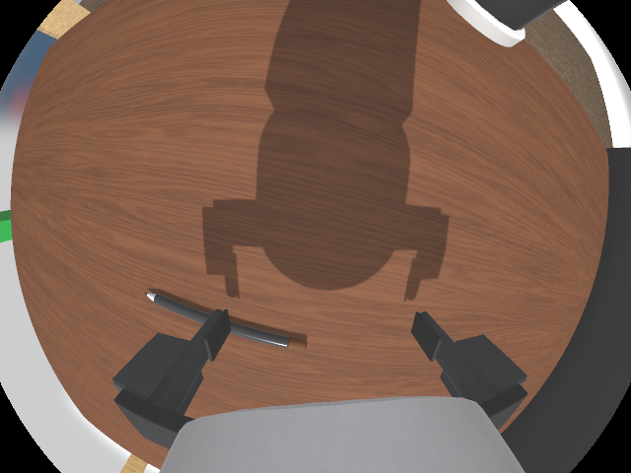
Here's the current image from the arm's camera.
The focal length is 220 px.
Query: I want to know how far the point at (108,331) is from the camera.
Result: 12.4 centimetres.
Query: Please tell me the depth of the pen seen at (235,326) as seen from the camera.
Result: 11.2 centimetres.
Query: Tell me how much more distant the point at (241,393) is than the point at (343,123).
Result: 3.1 centimetres.
Query: Depth to the point at (473,182), please.
Result: 10.4 centimetres.
